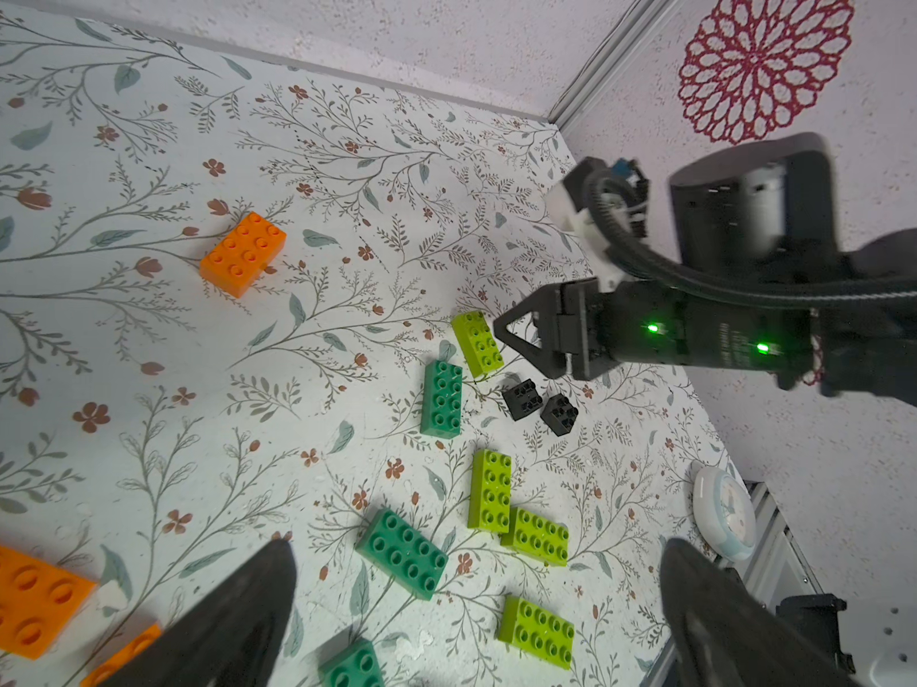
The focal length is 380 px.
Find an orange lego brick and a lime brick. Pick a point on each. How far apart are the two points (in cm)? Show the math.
Orange lego brick: at (236, 261), depth ≈ 30.1 cm
Lime brick: at (535, 631), depth ≈ 31.9 cm
Gap in the image plane ≈ 36.9 cm
Depth gap = 31.9 - 30.1 = 1.8 cm
Straight-line distance = √(gap in the image plane² + depth gap²) = √(36.9² + 1.8²) = 36.9 cm
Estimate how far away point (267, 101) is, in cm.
39.9
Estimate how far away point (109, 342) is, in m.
0.256
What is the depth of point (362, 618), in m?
0.274
